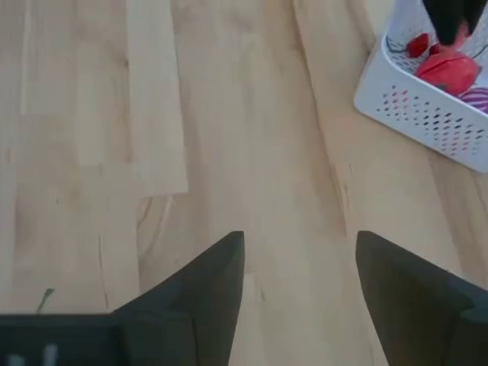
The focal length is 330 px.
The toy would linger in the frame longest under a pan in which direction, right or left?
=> right
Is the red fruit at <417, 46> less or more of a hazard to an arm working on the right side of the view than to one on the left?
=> more
